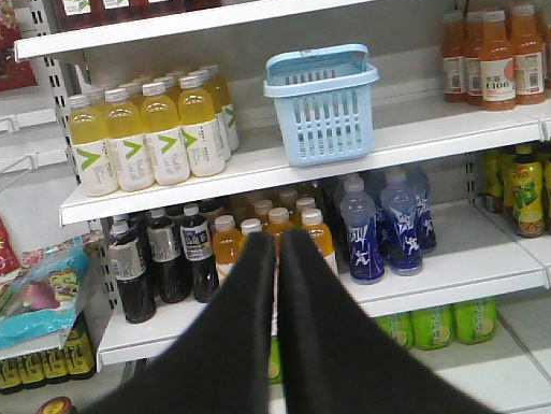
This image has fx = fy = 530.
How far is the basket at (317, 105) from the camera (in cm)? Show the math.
Actual size ≈ 16.5 cm
Endpoints: (276, 112), (372, 98)
Size in the image = √((372 − 276)² + (112 − 98)²) = 97 px
Distance from the camera = focal length × actual size / size in the image = 530 × 16.5 / 97 = 90.2 cm
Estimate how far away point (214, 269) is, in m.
1.10
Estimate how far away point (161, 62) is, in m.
1.26
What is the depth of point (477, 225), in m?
1.25
